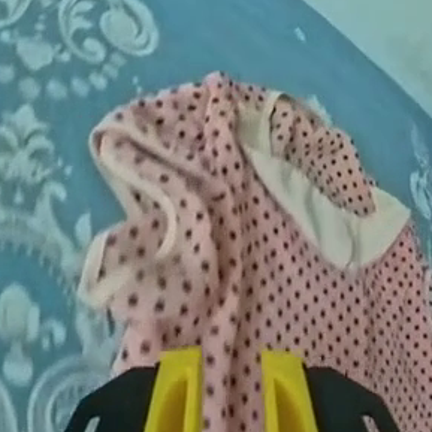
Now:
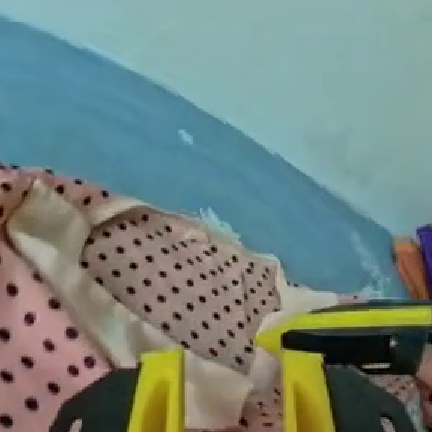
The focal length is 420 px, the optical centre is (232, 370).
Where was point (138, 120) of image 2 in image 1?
[270, 19]
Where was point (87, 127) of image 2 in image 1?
[240, 25]
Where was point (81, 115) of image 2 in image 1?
[235, 14]
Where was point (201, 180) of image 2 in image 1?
[310, 73]
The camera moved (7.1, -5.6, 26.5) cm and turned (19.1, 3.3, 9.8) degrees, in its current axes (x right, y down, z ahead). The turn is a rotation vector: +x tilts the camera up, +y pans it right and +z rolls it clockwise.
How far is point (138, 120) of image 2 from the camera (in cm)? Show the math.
Match in image 1: (270, 19)
Lens distortion: too large to triangulate
Estimated depth: about 51.9 cm
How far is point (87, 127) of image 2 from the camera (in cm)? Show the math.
Match in image 1: (240, 25)
Lens distortion: too large to triangulate
Estimated depth: about 43.3 cm
